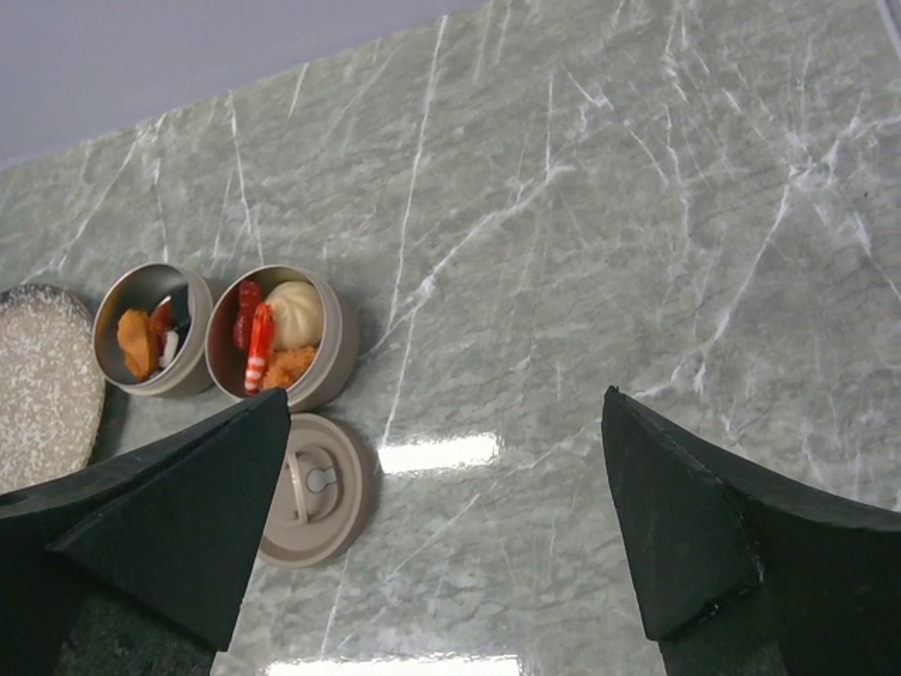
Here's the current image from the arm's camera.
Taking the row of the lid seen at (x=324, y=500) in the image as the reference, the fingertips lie above it.
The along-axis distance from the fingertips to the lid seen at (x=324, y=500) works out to 3.4 inches.
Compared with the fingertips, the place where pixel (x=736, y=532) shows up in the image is lower.
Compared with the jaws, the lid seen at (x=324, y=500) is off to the left.
